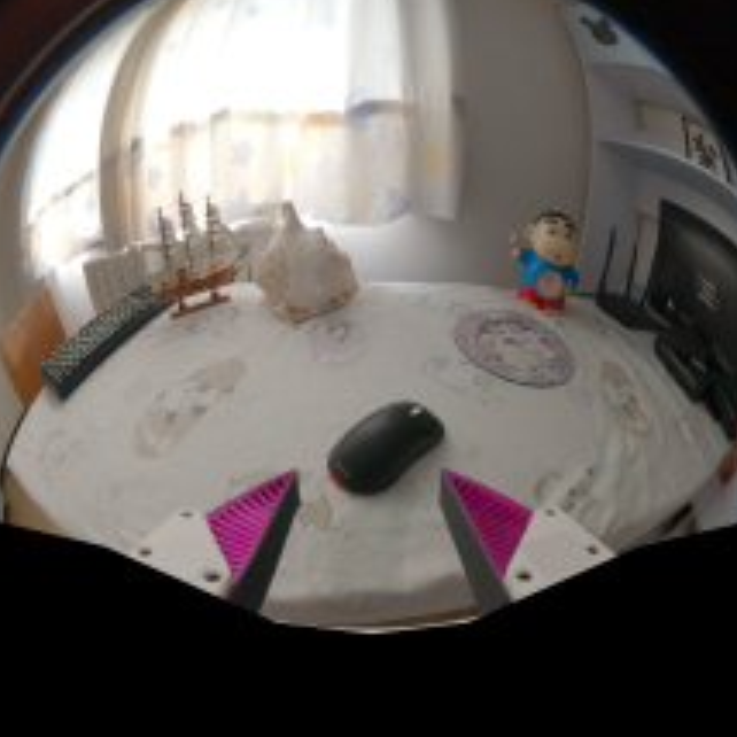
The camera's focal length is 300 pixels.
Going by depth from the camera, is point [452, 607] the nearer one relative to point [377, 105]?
yes
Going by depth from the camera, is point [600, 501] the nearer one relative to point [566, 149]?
yes
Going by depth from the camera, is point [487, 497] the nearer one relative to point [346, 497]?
yes
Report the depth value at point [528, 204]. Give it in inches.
Depth: 27.9 inches.
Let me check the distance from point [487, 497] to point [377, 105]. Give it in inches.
Approximately 29.2 inches.
